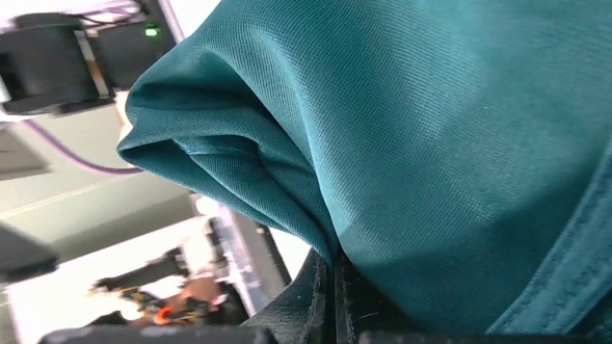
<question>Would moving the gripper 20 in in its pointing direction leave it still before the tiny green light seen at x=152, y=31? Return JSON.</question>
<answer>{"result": false}</answer>
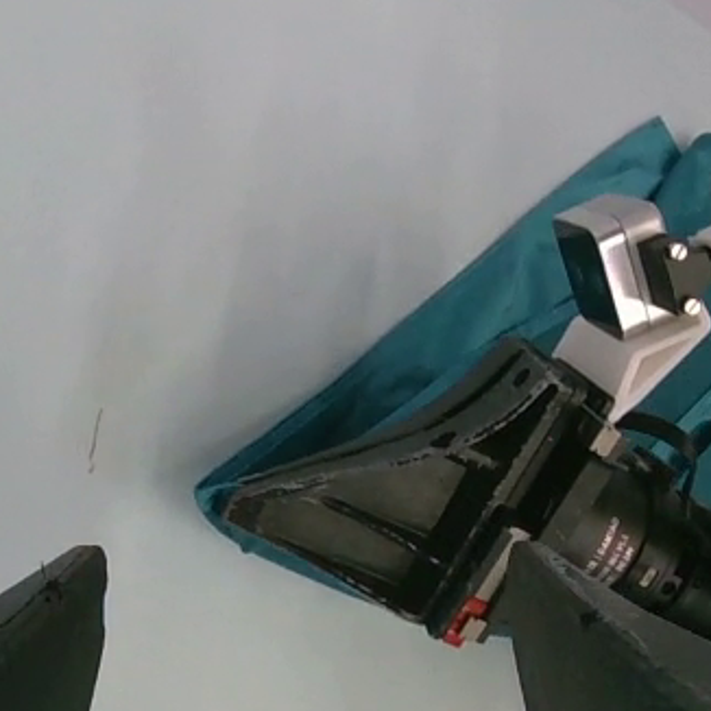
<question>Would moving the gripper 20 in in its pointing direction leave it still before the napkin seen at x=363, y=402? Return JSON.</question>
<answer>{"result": false}</answer>
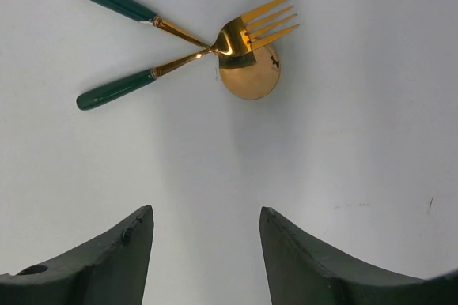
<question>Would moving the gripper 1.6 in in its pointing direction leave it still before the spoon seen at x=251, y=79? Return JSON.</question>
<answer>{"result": true}</answer>
